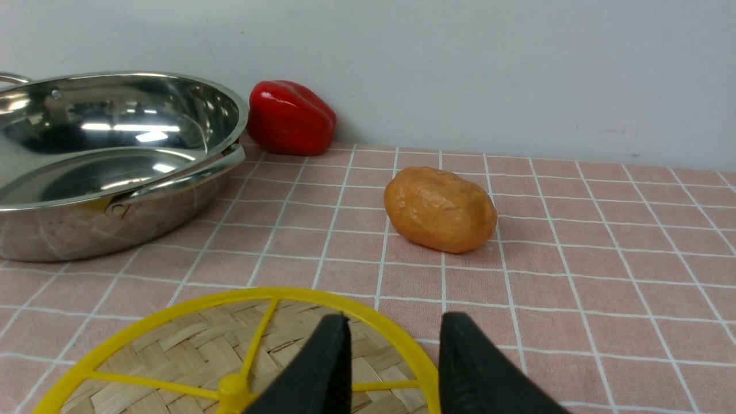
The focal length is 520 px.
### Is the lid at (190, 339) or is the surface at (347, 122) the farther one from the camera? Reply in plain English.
Ranking the lid at (190, 339) and the surface at (347, 122) by depth, the farther comes out as the surface at (347, 122).

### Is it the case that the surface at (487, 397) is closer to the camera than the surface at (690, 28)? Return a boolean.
True

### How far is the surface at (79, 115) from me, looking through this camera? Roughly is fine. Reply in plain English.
The camera sees the surface at (79, 115) at a depth of 20 in.

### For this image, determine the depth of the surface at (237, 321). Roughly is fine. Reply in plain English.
The photo places the surface at (237, 321) at a depth of 12 in.

